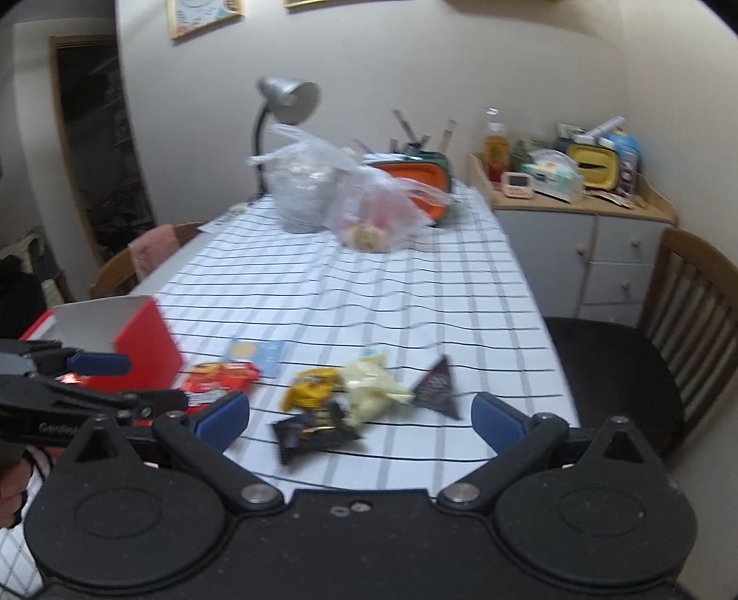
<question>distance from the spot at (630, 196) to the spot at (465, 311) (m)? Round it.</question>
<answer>0.79 m</answer>
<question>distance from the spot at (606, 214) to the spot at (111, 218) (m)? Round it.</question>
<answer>4.04 m</answer>
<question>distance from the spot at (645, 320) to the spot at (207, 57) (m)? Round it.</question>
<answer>1.68 m</answer>
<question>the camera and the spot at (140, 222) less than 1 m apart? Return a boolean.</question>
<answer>false</answer>
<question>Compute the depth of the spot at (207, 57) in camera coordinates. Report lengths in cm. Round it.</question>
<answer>86 cm</answer>
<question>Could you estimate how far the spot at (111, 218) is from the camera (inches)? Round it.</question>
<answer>112 in</answer>
